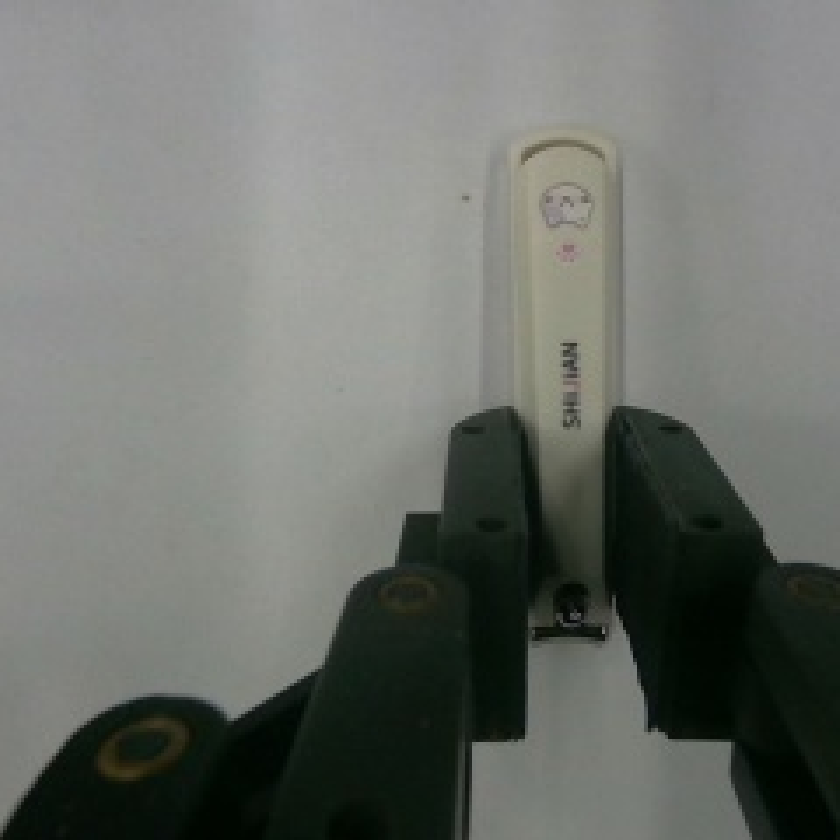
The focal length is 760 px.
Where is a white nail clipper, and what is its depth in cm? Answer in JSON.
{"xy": [561, 162], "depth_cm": 9.3}
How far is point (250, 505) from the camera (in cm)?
11.0
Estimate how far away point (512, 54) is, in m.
0.11
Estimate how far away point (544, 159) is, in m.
0.09
